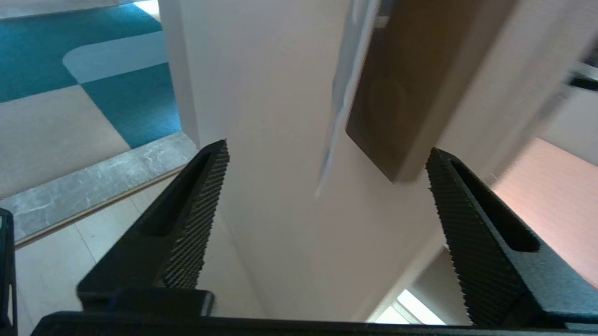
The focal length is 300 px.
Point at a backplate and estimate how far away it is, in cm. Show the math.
Location: (397, 88)
Edge pixels: (370, 41), (464, 96)
Apparent span = √((464 - 370)² + (96 - 41)²) = 109 px
Real span ≈ 7.5 cm
Distance from the camera = focal length × real span / apparent span = 300 × 7.5 / 109 = 20.6 cm
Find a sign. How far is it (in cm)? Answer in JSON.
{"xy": [414, 81], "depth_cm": 19.0}
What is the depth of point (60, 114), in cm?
148.9
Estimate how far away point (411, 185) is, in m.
0.24
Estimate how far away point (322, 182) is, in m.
0.37
